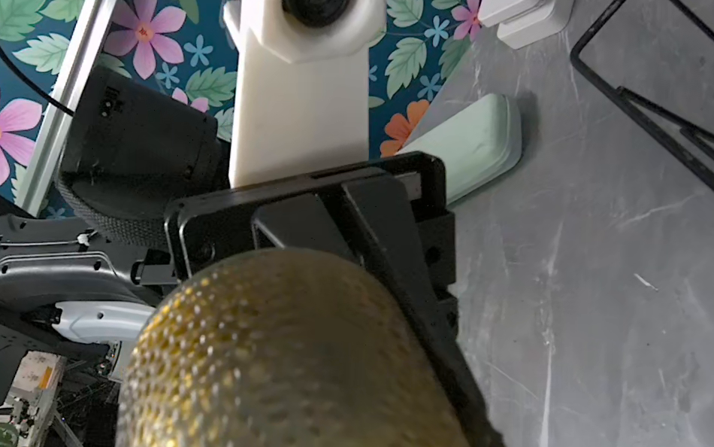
Give me the depth of the point at 543,74.
A. 51.0 cm B. 30.1 cm

A. 51.0 cm

What's the depth to the point at 676,220?
A. 7.5 cm B. 16.3 cm C. 35.7 cm D. 3.4 cm

C. 35.7 cm

Determine whether the point at 662,16 is positioned at a distance of less than 20 cm from the camera.
A. Yes B. No

B. No

Find the depth of the point at 324,68.
A. 15.9 cm B. 28.2 cm

A. 15.9 cm

From the camera, how far is the point at 539,197?
A. 86.7 cm B. 45.8 cm C. 12.8 cm D. 24.2 cm

B. 45.8 cm

please estimate depth for the point at 586,107
A. 45.4 cm B. 73.0 cm

A. 45.4 cm

